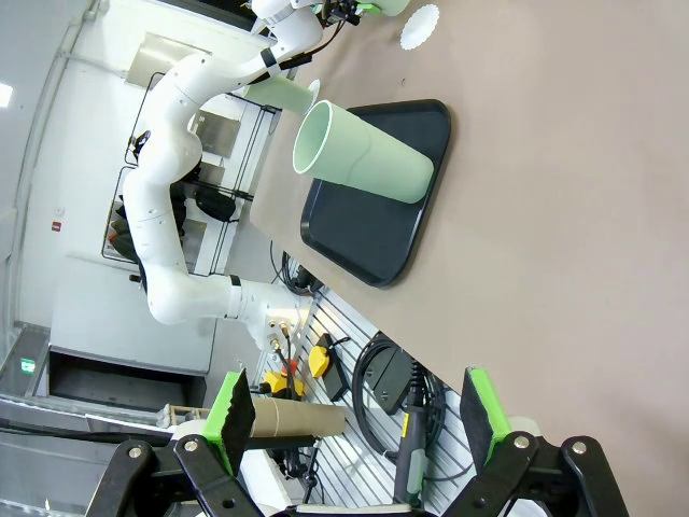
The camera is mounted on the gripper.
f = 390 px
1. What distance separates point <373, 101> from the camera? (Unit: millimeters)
Around 632 mm.
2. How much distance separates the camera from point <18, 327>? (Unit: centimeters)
About 353.0 cm from the camera.
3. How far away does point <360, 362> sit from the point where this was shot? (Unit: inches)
Maybe 29.3 in.
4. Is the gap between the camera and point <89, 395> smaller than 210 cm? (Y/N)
N
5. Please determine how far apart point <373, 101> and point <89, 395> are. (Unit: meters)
approx 5.234 m
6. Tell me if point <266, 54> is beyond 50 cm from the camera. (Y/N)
Y
